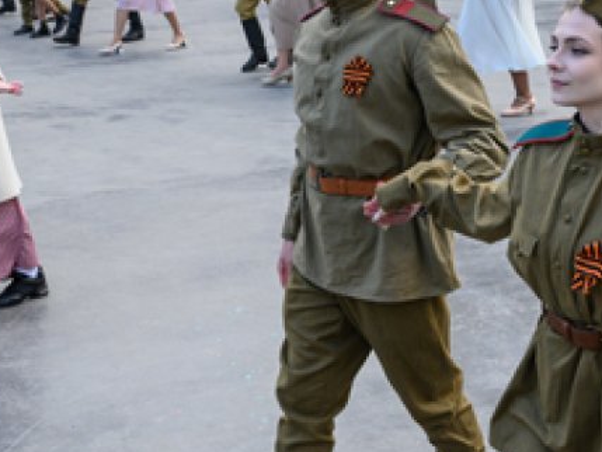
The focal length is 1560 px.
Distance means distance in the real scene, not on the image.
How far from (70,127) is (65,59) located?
3.96 m

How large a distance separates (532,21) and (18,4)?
945 cm

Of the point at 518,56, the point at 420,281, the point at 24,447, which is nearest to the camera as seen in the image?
the point at 420,281

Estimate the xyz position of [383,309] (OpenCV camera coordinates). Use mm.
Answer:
(217, 219, 4081)

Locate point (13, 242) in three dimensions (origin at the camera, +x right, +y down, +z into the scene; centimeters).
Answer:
(-131, 7, 713)

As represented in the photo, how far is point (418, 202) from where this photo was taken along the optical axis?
3503 millimetres

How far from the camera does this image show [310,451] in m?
4.19

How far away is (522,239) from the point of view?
3201mm

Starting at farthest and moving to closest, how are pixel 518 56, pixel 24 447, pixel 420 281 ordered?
pixel 518 56 → pixel 24 447 → pixel 420 281

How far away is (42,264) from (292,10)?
5449mm

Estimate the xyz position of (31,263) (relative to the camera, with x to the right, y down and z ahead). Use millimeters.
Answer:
(-1249, 173, 7255)

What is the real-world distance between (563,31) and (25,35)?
1531cm

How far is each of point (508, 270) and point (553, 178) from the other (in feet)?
14.2

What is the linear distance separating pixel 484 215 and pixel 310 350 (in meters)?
0.96

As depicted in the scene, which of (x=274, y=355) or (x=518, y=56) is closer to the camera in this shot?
(x=274, y=355)

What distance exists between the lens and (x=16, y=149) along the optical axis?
11096 millimetres

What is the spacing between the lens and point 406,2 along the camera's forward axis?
4151 millimetres

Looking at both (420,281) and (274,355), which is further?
(274,355)

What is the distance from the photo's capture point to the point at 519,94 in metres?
11.4

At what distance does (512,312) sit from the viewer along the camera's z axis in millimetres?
6773

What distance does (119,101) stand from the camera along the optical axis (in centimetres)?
1294

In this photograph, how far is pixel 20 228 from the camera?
7164 mm
